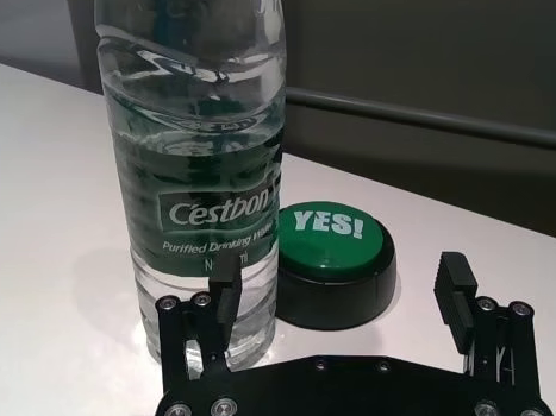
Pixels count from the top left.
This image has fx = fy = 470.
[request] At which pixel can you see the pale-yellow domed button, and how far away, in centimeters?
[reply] Not in the image.
